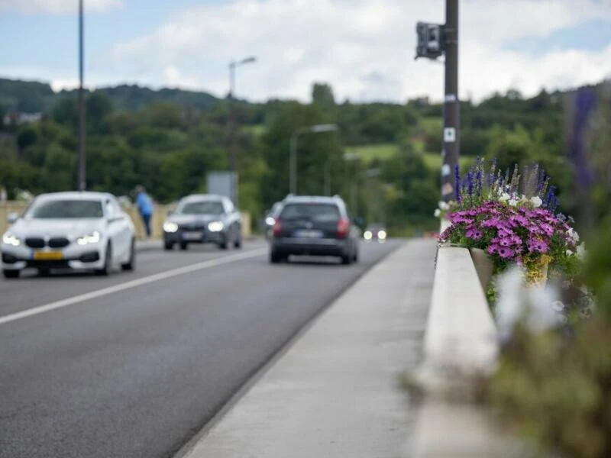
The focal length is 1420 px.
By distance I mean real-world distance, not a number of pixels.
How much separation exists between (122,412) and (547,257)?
9.48 feet

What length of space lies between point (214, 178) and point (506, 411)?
69.1 meters

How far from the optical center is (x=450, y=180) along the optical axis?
20.6 meters

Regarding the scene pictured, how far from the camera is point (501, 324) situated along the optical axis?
3.55 m

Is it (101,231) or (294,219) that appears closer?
(101,231)

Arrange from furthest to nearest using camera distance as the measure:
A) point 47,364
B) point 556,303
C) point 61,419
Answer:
point 47,364 > point 61,419 > point 556,303

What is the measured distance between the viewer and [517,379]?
2.57 meters

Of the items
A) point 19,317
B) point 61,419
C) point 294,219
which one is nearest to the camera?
point 61,419

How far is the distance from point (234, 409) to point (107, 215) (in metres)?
16.6

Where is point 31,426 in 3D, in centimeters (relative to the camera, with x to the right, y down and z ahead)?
(-162, 117, 840)

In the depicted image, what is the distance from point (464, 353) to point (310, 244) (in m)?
27.9

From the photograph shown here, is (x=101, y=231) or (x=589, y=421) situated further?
(x=101, y=231)

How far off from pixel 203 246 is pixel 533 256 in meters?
39.1

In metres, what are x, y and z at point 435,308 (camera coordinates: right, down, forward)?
(0.36, 0.22, 3.96)

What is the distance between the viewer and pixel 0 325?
14961mm

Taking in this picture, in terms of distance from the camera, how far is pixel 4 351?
12.4m

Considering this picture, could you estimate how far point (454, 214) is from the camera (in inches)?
374

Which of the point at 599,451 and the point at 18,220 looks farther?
the point at 18,220

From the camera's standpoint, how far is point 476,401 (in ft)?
8.87

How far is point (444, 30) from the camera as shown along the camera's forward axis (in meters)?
19.8

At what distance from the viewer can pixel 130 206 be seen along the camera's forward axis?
51.1m

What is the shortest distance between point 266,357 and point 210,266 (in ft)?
57.5

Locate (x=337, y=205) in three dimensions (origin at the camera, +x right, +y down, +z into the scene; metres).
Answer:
(0.71, -0.52, 31.67)
